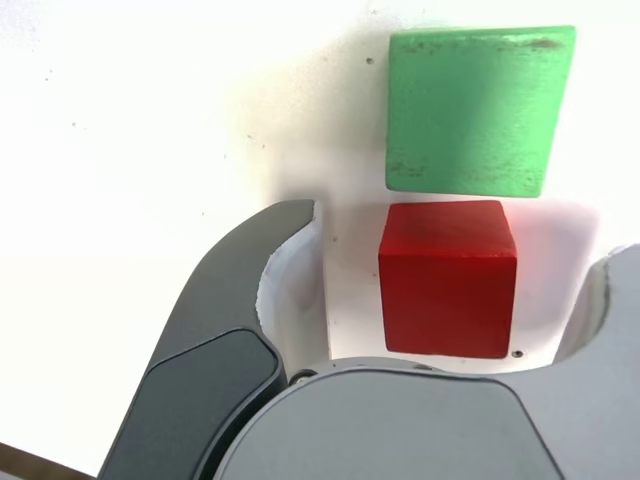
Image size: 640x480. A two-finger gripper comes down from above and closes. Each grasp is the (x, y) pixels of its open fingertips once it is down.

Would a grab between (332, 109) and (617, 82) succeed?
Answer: Yes

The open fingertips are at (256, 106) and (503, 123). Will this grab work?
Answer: No

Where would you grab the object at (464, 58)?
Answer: [[361, 96], [572, 99]]

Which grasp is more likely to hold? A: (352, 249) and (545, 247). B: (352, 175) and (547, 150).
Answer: A

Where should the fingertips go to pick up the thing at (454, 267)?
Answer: [[361, 259], [534, 259]]

